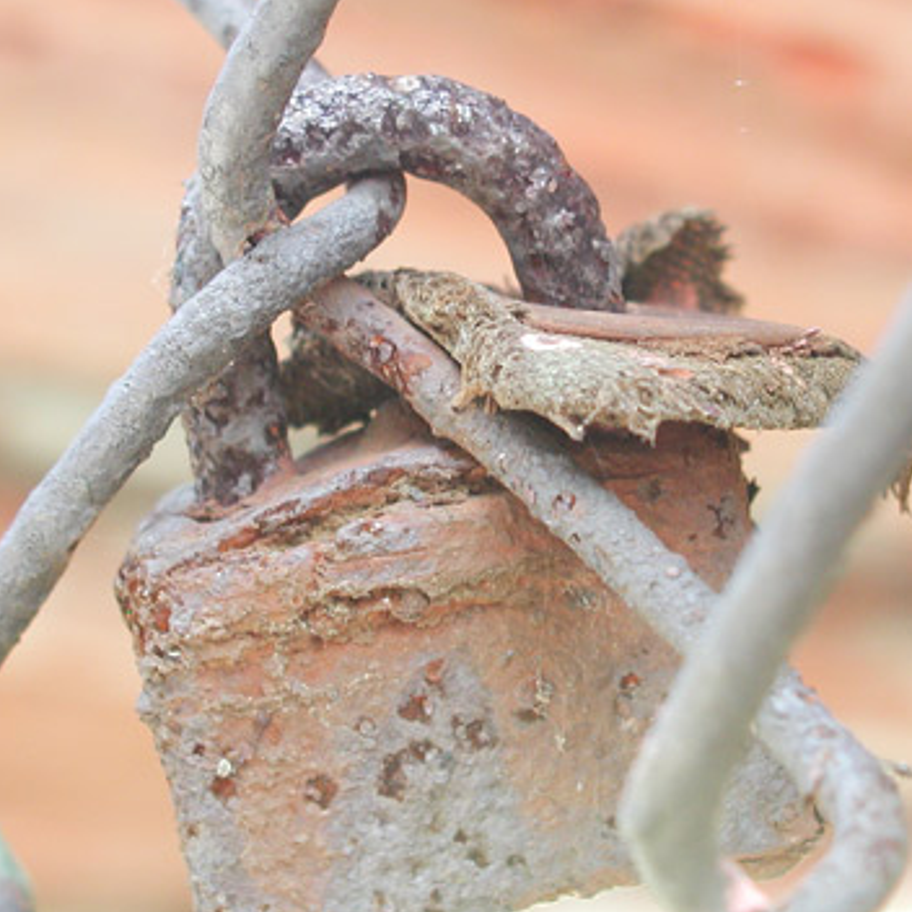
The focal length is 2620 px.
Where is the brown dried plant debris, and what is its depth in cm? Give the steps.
Location: (628, 364)
Opposite edges: (400, 307), (840, 389)
Apparent size = √((840 - 400)² + (389 - 307)²) = 448 px
True size ≈ 2.6 cm
Depth = focal length · true size / apparent size = 2620 · 2.6 / 448 = 15.2 cm
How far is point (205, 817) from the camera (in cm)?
16.2
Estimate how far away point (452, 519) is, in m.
0.158
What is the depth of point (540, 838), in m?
0.161
